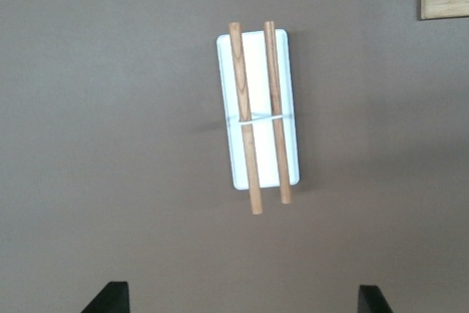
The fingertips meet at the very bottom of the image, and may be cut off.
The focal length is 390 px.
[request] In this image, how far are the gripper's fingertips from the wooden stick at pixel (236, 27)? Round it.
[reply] 37 centimeters
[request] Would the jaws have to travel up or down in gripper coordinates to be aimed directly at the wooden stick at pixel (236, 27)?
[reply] up
